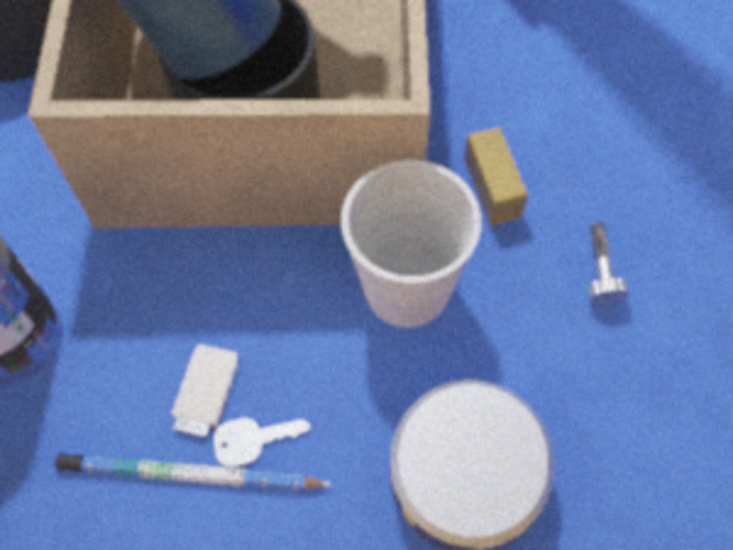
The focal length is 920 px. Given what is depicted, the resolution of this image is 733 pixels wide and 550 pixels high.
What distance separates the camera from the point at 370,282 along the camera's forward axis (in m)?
0.492

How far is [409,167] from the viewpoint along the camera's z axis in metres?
0.496

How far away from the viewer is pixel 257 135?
0.488 m

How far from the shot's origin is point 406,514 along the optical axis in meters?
0.481
